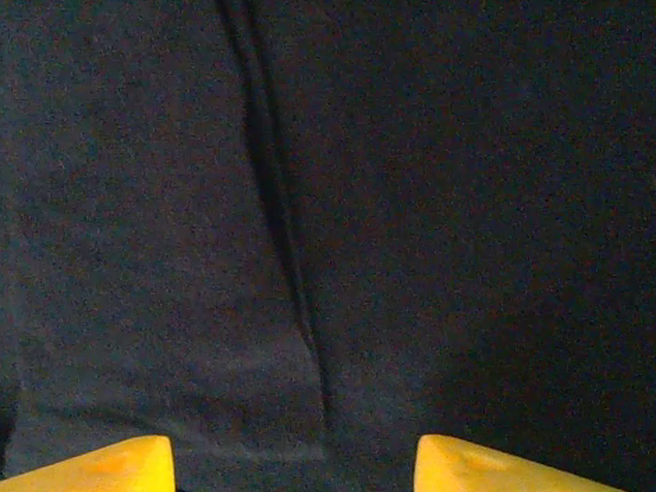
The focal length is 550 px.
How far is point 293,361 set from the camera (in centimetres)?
11.9

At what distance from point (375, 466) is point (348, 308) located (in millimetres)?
39

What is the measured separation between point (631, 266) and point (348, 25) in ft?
0.19

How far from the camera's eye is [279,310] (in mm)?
115

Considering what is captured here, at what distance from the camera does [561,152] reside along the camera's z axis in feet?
0.28

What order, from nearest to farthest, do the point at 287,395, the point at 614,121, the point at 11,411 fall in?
1. the point at 614,121
2. the point at 287,395
3. the point at 11,411

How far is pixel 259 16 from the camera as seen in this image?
9.4cm

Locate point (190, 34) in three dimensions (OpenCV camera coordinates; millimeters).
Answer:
(-26, -40, 101)

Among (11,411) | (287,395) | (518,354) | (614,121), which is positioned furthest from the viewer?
(11,411)

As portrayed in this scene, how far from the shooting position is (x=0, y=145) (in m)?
0.14

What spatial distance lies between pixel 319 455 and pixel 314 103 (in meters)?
0.08

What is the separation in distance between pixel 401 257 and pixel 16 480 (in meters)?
0.07

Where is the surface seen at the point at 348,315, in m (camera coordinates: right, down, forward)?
(0.004, 0.014, 0.110)

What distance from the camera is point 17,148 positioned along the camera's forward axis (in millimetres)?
135

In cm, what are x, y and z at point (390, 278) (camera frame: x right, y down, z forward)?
(1.2, 0.6, 10.5)

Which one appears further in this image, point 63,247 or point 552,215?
point 63,247

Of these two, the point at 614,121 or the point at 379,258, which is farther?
the point at 379,258

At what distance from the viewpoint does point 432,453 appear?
8.5 cm

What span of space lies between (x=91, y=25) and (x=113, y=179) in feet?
0.11

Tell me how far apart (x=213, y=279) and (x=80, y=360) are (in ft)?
0.20

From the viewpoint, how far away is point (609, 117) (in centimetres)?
8.0

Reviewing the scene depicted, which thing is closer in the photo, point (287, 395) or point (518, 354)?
point (518, 354)

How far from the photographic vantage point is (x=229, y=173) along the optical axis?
109 mm
